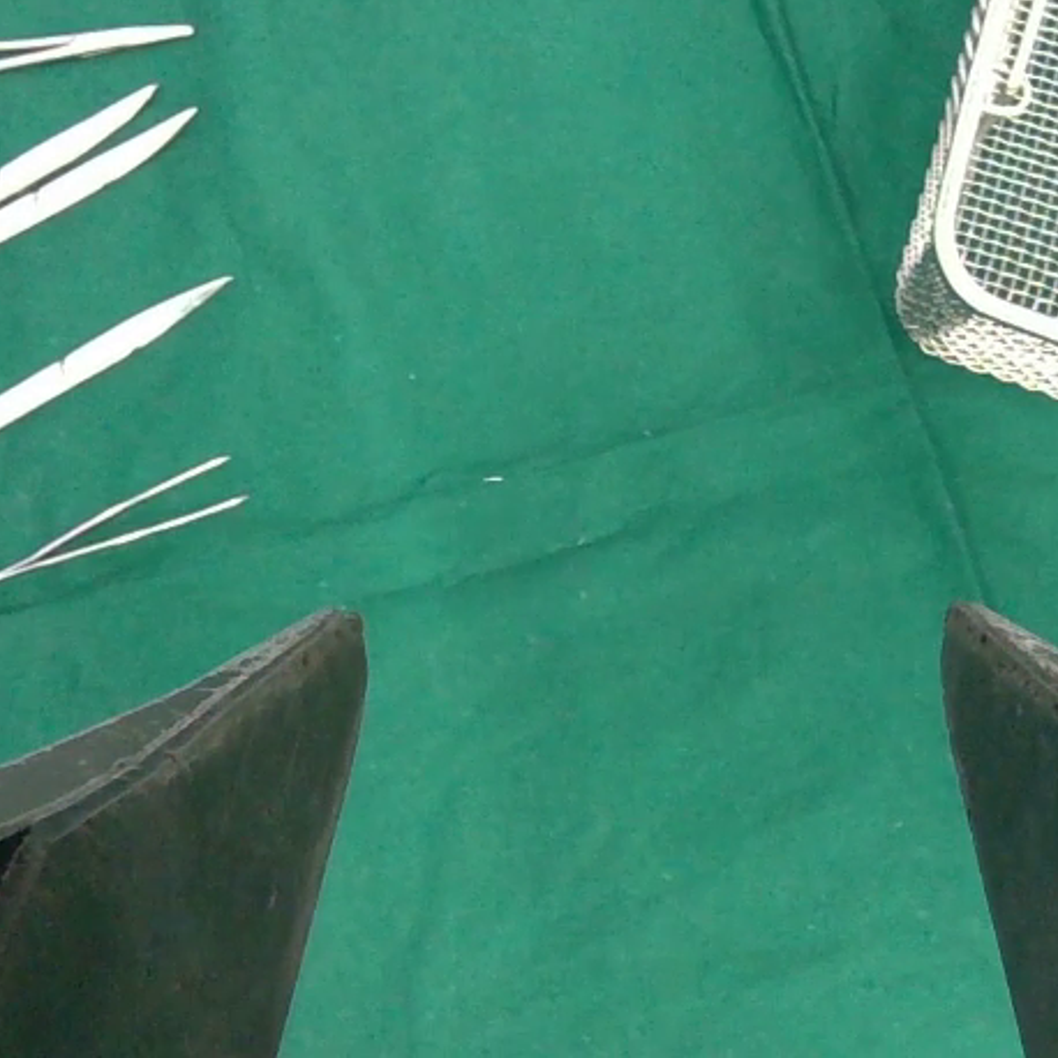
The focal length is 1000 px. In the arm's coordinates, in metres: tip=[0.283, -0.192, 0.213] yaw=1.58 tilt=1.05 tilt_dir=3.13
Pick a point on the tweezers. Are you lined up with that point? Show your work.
Tweezers: at (45, 555)
Where the gripper would land if lowered straight down: (634, 655)
Offset right in the picture ≈ -0.202 m
Offset up in the picture ≈ 0.035 m
Picture right, in the arm's axes = (cos(yaw), sin(yaw)) = (cos(1.58), sin(1.58)) = (-0.009, 1.000)
Picture up, in the arm's axes = (-sin(yaw), cos(yaw)) = (-1.000, -0.009)
Move = offset right * picture right + offset up * picture up = -0.202 * (-0.009, 1.000) + 0.035 * (-1.000, -0.009) = (-0.033, -0.202) m
Target = tip + move = (0.283, -0.192) + (-0.033, -0.202) = (0.250, -0.394) m
Distance to move = sqrt((-0.033)^2 + (-0.202)^2) = 0.205 m
Lined up (within 0.02 m)? 0.205 >= 0.02, so no
